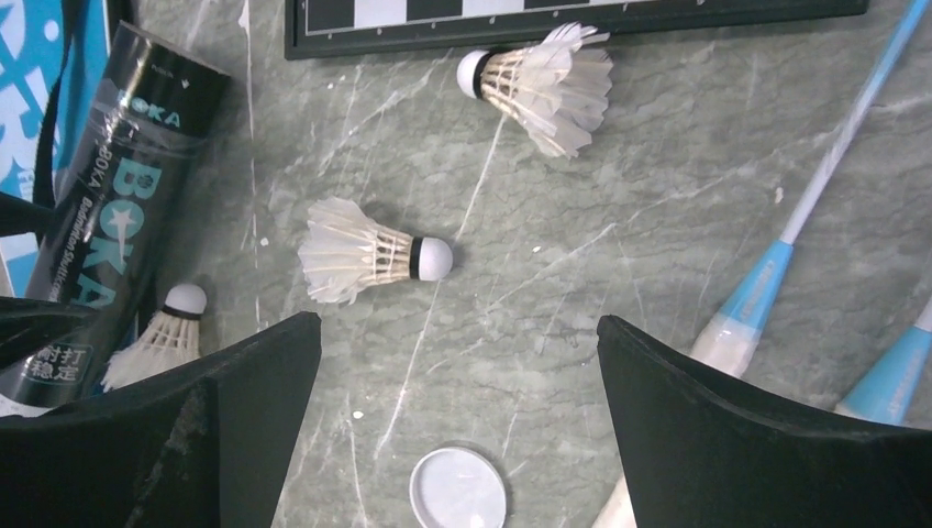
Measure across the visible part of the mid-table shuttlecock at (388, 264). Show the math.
Actual span ~ 8.8 cm
Edges: (302, 243), (441, 278)
Apparent span = sqrt((441 - 302)**2 + (278 - 243)**2) = 143 px
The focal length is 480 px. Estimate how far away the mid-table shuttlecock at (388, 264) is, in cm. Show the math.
Depth = focal length * actual span / apparent span = 480 * 8.8 / 143 = 29.5 cm
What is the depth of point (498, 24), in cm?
26.5
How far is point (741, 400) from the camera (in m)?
0.080
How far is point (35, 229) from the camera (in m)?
0.339
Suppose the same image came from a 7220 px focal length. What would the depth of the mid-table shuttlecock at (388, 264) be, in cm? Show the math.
Depth = focal length * actual span / apparent span = 7220 * 8.8 / 143 = 444.3 cm
